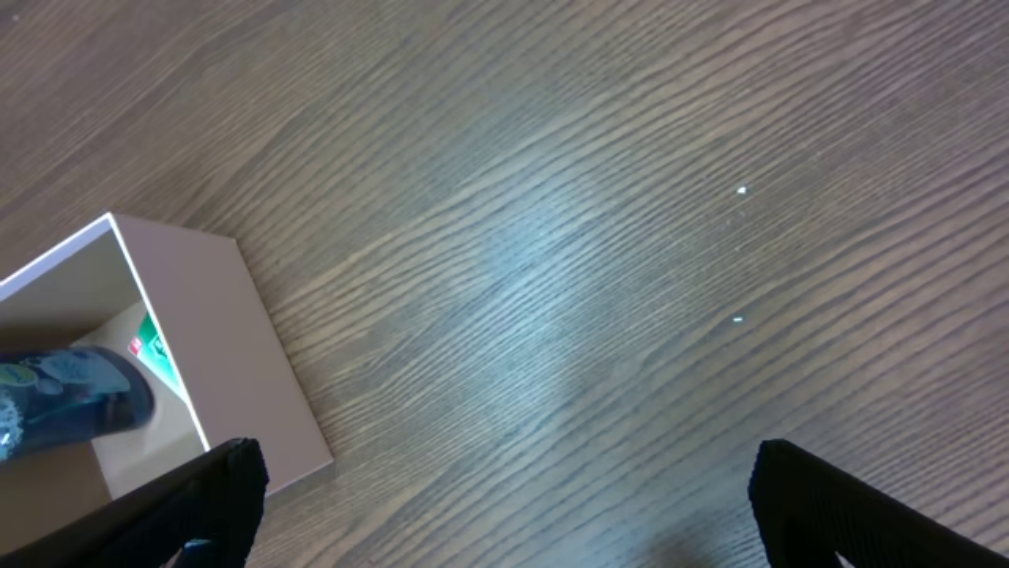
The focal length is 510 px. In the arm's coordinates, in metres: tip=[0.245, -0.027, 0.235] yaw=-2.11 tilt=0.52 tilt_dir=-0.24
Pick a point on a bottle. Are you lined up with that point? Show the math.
Bottle: at (74, 392)
Spot straight below the gripper: (564, 361)
Offset right in the picture ≈ -0.326 m
Offset up in the picture ≈ -0.025 m
Picture right, in the arm's axes = (cos(yaw), sin(yaw)) = (cos(-2.11), sin(-2.11)) = (-0.513, -0.858)
Picture up, in the arm's axes = (-sin(yaw), cos(yaw)) = (0.858, -0.513)
Move = offset right · picture right + offset up · picture up = -0.326 · (-0.513, -0.858) + (-0.025) · (0.858, -0.513) = (0.146, 0.293) m
Target = tip + move = (0.245, -0.027) + (0.146, 0.293) = (0.391, 0.266) m
Distance to move = √(0.146² + 0.293²) = 0.327 m
Lined up (within 0.02 m)? 0.327 ≥ 0.02, so no
